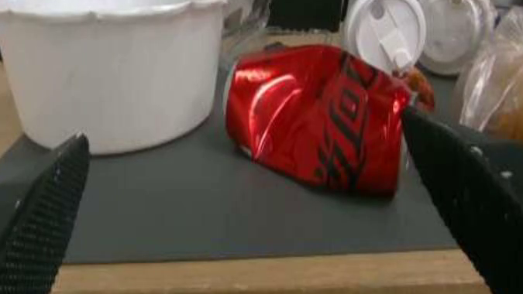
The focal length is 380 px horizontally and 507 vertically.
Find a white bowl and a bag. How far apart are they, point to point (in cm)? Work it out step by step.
White bowl: pixel (111, 62), depth ≈ 27.1 cm
Bag: pixel (521, 83), depth ≈ 25.2 cm
Gap in the image plane ≈ 28.3 cm
Depth gap = 27.1 - 25.2 = 1.9 cm
Total distance = √(gap in the image plane² + depth gap²) = √(28.3² + 1.9²) = 28.4 cm
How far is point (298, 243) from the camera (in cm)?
21.5
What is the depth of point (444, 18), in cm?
43.3
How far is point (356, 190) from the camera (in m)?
0.240
